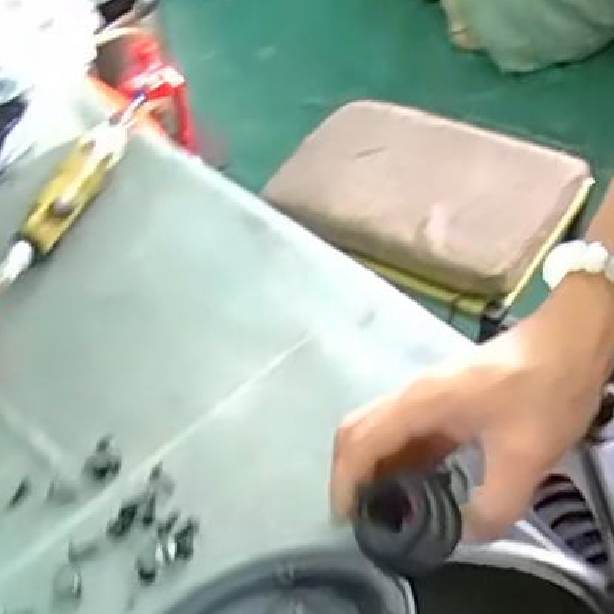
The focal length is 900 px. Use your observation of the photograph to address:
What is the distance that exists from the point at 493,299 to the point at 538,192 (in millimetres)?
165

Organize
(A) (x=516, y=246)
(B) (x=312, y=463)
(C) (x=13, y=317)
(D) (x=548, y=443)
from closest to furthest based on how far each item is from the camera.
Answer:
1. (D) (x=548, y=443)
2. (B) (x=312, y=463)
3. (C) (x=13, y=317)
4. (A) (x=516, y=246)

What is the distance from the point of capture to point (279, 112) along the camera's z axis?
2140 mm

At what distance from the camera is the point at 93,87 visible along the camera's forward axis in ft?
3.055

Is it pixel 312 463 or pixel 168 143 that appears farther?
pixel 168 143

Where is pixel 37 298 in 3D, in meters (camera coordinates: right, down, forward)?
(-0.230, -0.007, 0.764)

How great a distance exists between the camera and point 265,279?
80.5cm

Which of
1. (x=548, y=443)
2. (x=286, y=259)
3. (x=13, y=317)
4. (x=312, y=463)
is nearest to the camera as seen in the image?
(x=548, y=443)

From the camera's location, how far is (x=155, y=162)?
0.898 metres

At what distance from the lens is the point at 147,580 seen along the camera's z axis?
590 millimetres

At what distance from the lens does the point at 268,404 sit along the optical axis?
0.697 metres

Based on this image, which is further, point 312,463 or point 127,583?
point 312,463

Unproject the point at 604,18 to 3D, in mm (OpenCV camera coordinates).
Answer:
(704, -678, 2276)

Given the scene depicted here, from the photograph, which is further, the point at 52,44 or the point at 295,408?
the point at 52,44

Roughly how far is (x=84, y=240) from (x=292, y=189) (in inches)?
15.69

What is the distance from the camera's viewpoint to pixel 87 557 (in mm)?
605

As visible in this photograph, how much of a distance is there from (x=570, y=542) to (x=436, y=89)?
5.892 feet

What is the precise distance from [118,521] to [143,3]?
0.922 m

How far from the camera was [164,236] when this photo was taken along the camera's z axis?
32.82 inches

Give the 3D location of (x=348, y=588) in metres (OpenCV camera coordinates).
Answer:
(0.024, 0.165, 0.520)

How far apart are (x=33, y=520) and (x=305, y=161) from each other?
0.684 m

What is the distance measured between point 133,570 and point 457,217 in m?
0.654

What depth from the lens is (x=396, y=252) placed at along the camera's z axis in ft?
3.505
